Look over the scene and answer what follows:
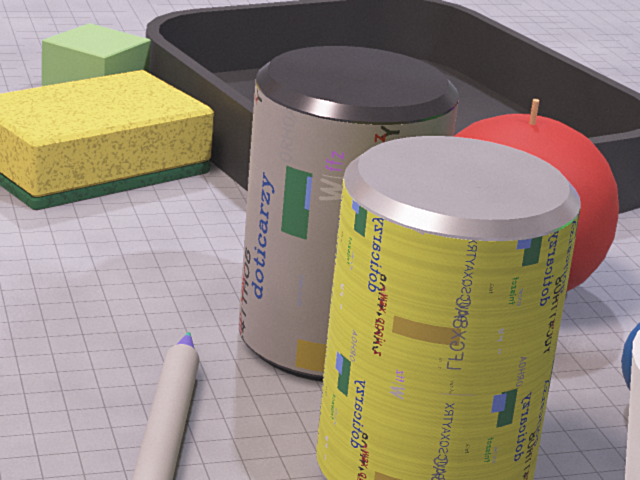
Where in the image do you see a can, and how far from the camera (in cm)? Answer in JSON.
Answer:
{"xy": [444, 311], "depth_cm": 45.0}

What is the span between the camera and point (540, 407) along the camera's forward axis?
485 millimetres

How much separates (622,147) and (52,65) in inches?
11.43

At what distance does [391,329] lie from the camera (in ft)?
1.504

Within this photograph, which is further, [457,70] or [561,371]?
[457,70]

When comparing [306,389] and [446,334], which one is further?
[306,389]

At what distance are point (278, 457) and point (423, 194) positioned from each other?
118mm

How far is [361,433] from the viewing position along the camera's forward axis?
47.9 cm

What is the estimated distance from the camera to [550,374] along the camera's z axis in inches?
19.14

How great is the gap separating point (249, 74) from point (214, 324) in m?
0.295

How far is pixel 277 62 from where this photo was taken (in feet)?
1.819

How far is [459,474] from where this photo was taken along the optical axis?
18.69 inches

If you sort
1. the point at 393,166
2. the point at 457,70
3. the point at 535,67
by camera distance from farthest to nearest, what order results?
the point at 457,70, the point at 535,67, the point at 393,166

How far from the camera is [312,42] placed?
34.98 inches

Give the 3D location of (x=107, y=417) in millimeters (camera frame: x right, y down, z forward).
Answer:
(-75, 62, 532)

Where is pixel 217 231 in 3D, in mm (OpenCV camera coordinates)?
(-46, -4, 678)

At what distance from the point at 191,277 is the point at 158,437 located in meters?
0.144

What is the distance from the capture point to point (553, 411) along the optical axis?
1.842 feet
